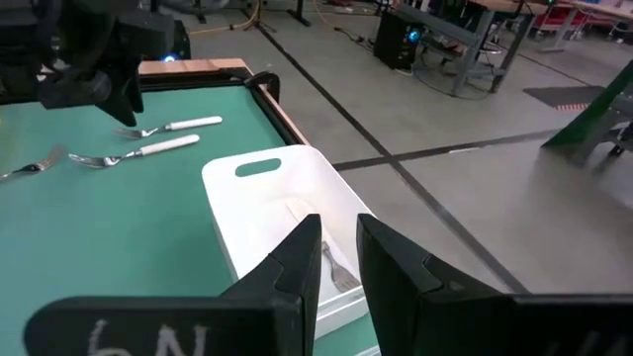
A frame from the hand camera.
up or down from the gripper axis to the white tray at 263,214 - down
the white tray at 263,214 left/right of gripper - left
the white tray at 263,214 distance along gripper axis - 0.265 m
